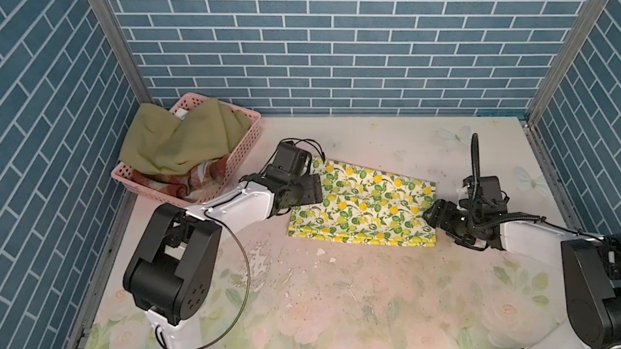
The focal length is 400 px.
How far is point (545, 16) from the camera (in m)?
1.021
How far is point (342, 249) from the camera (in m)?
0.957
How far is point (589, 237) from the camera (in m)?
0.534
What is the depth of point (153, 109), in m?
1.124
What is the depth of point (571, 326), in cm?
51.0
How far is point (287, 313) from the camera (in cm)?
86.1
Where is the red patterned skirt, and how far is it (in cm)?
(208, 174), 94.1 cm
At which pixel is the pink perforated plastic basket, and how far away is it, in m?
(120, 173), 1.020 m
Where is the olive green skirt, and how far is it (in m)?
(155, 140), 1.088 m
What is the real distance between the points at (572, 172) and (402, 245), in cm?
54.1
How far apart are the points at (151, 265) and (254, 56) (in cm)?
73.1
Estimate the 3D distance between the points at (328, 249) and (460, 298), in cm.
31.8
